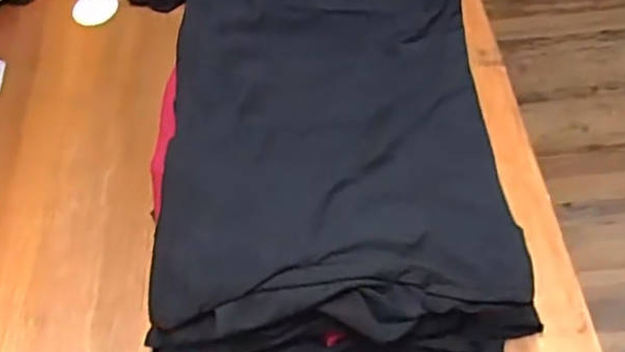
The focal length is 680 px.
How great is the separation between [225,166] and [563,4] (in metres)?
1.756

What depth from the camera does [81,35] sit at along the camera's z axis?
1.002 meters

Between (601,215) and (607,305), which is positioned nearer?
(607,305)

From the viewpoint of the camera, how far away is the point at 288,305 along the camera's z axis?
0.600m

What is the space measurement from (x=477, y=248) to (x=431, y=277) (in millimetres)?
62

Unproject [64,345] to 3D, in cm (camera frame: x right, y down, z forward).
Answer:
(-26.6, 18.2, 73.6)

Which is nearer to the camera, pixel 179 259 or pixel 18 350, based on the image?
pixel 179 259

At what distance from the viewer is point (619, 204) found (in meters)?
1.705

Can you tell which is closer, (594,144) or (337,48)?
(337,48)

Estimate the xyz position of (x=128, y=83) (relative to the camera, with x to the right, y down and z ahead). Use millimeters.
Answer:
(-260, -131, 966)

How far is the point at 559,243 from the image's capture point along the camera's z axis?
0.772m

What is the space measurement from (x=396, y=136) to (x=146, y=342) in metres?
0.346

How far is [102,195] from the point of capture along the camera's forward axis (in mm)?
857

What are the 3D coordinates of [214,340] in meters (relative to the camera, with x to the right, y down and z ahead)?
(-0.090, 0.150, 0.624)

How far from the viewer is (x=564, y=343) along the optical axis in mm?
713

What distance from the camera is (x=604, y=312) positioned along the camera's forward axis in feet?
4.982

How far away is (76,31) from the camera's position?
100.4 centimetres

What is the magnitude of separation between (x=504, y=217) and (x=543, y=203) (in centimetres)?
15.7

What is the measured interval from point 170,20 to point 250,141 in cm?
34.4

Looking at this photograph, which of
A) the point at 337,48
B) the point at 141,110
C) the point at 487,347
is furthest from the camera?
the point at 141,110

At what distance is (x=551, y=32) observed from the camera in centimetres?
204.7

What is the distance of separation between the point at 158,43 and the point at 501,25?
135.2 centimetres

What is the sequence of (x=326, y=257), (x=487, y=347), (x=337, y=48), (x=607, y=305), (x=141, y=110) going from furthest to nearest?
(x=607, y=305) → (x=141, y=110) → (x=337, y=48) → (x=487, y=347) → (x=326, y=257)
